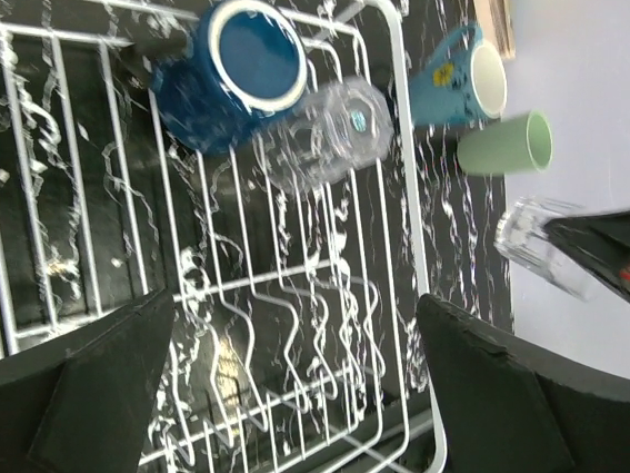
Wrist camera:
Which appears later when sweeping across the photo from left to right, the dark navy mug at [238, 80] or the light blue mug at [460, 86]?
the light blue mug

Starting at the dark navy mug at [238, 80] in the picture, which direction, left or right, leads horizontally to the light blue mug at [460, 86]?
right

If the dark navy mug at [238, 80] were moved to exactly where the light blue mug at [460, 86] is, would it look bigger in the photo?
no

